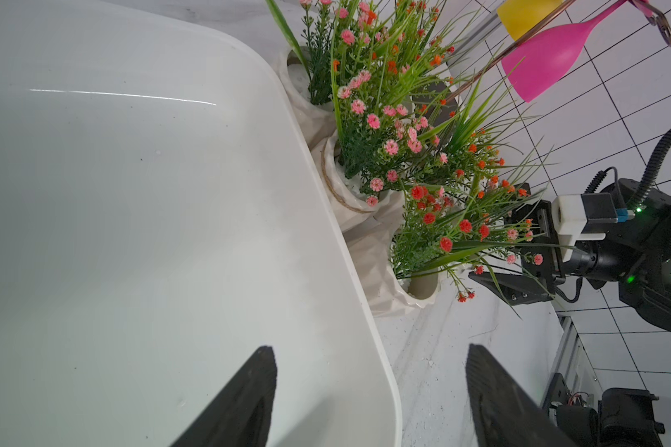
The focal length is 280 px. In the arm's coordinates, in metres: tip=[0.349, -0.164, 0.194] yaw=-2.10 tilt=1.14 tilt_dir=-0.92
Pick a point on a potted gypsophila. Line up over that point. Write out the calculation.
Potted gypsophila: at (455, 229)
Spot straight below the gripper: (220, 366)
Error right in the picture ≈ 0.108 m
Error up in the picture ≈ 0.084 m
Picture right, in the arm's axes = (cos(yaw), sin(yaw)) = (cos(-2.10), sin(-2.10)) = (-0.505, -0.863)
Picture up, in the arm's axes = (-sin(yaw), cos(yaw)) = (0.863, -0.505)
Move = error right × picture right + error up × picture up = 0.108 × (-0.505, -0.863) + 0.084 × (0.863, -0.505) = (0.018, -0.136) m
New position = tip + move = (0.349, -0.164) + (0.018, -0.136) = (0.367, -0.300) m
Length of the move = √(0.018² + (-0.136)²) = 0.137 m
Lined up before the move (within 0.02 m)? 0.137 ≥ 0.02, so no
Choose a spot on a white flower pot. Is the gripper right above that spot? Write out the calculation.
White flower pot: at (315, 117)
Spot straight below the gripper: (220, 366)
Error right in the picture ≈ 0.018 m
Error up in the picture ≈ 0.193 m
Picture right, in the arm's axes = (cos(yaw), sin(yaw)) = (cos(-2.10), sin(-2.10)) = (-0.505, -0.863)
Picture up, in the arm's axes = (-sin(yaw), cos(yaw)) = (0.863, -0.505)
Move = error right × picture right + error up × picture up = 0.018 × (-0.505, -0.863) + 0.193 × (0.863, -0.505) = (0.157, -0.113) m
New position = tip + move = (0.349, -0.164) + (0.157, -0.113) = (0.506, -0.277) m
Length of the move = √(0.157² + (-0.113)²) = 0.193 m
Lined up (within 0.02 m)? 0.193 ≥ 0.02, so no
